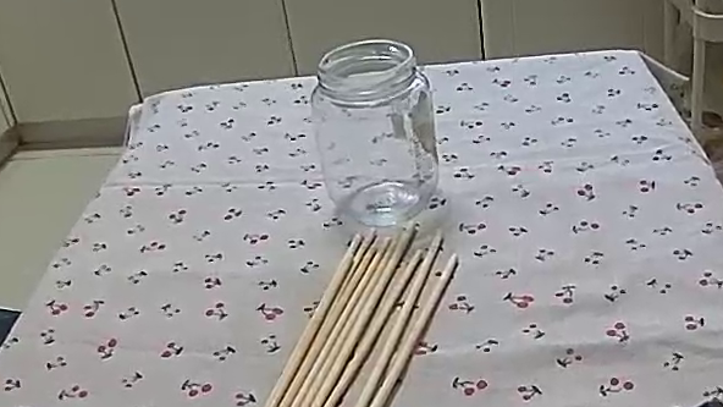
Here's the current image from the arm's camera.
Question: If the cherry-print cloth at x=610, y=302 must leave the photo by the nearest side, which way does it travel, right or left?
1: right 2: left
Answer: 1

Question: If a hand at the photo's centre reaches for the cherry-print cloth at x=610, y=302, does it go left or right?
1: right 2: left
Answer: 1

